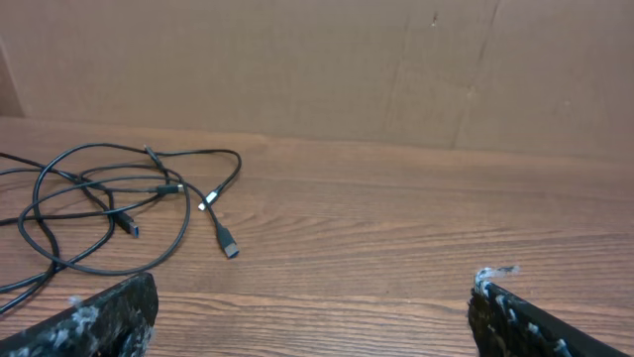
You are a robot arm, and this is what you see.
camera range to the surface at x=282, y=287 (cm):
30.6
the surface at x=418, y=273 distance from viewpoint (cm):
33.7
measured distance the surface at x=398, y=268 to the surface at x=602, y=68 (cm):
56.9
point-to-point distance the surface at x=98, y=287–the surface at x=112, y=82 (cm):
41.5
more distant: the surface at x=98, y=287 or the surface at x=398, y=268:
surface at x=398, y=268
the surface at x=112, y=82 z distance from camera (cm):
55.9
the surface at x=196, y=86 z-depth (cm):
56.7
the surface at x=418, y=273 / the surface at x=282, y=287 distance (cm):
14.3
